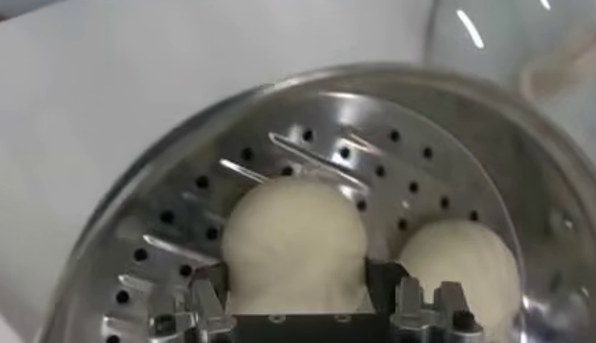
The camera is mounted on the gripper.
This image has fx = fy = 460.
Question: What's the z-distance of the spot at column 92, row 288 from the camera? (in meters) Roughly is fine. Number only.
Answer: 0.22

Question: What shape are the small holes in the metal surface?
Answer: The small holes are round.

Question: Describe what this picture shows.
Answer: A gripper is positioned around one of two pale, smooth buns sitting in a shiny metal steamer on a white surface.

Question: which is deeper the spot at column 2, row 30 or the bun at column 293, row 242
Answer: spot at column 2, row 30

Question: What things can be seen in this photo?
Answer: A metal steamer with holes, two pale buns, a black gripper, a white surface and part of a clear glass-like object.

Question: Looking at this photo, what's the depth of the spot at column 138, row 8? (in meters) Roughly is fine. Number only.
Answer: 0.36

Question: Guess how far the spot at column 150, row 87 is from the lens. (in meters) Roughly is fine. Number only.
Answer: 0.36

